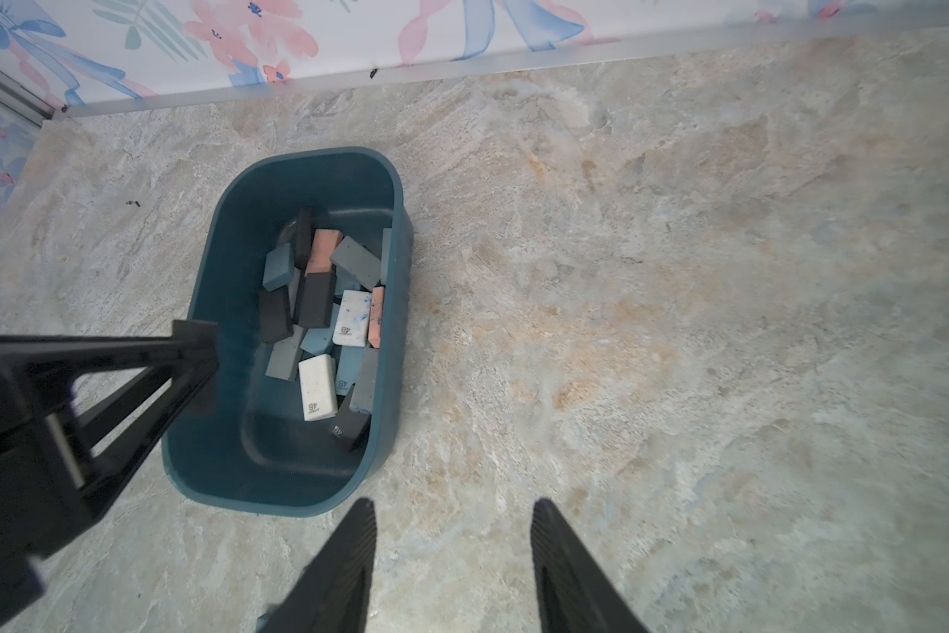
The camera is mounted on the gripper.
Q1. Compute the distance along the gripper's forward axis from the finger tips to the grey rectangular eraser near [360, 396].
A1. 5.5 inches.

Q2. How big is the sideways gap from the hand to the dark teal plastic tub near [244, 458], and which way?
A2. 6.7 inches to the left.

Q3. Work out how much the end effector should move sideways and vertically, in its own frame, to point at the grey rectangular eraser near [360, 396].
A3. 2.7 inches to the left; 2.8 inches down.

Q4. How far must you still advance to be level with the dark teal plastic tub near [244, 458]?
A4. 5.7 inches.

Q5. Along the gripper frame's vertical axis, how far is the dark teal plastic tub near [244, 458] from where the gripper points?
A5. 5.3 inches down.

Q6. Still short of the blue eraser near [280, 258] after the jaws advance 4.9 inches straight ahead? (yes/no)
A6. Yes.

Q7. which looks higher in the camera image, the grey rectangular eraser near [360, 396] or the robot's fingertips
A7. The grey rectangular eraser near [360, 396].

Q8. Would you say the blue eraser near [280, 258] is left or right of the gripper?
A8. Left.

